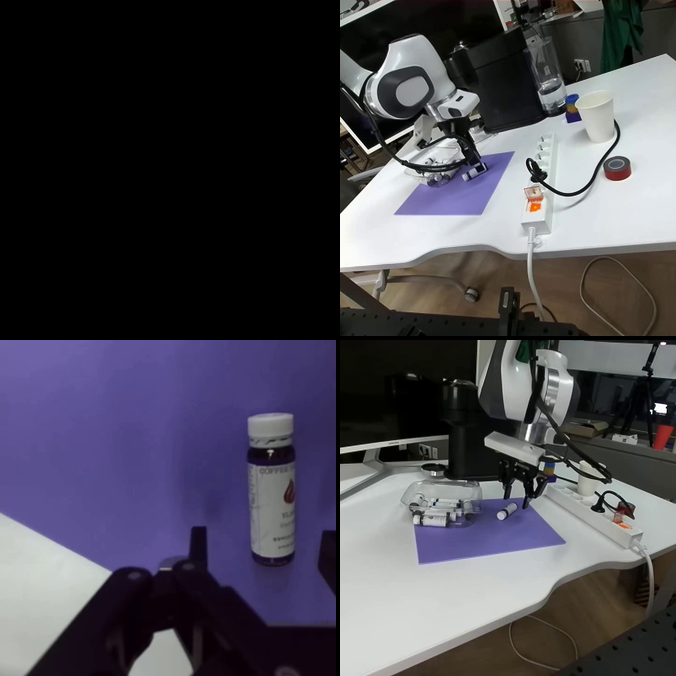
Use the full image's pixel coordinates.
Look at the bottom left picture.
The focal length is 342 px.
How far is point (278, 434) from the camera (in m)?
0.164
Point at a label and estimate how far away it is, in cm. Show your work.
Pixel: (269, 526)
Edge pixels: (250, 510), (295, 509)
Size in the image = sqrt((295 - 250)**2 + (510 - 509)**2) = 45 px
True size ~ 2.3 cm
Distance = focal length * true size / size in the image = 342 * 2.3 / 45 = 17.5 cm
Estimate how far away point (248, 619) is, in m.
0.089
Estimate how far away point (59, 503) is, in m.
0.181
